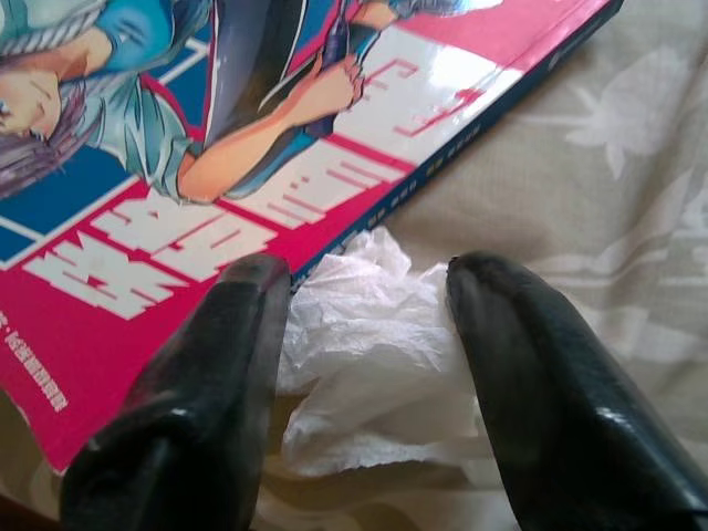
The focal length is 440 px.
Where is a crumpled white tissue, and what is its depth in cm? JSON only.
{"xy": [365, 366], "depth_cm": 10.1}
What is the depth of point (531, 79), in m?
0.130
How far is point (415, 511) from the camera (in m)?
0.116
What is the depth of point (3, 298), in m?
0.109
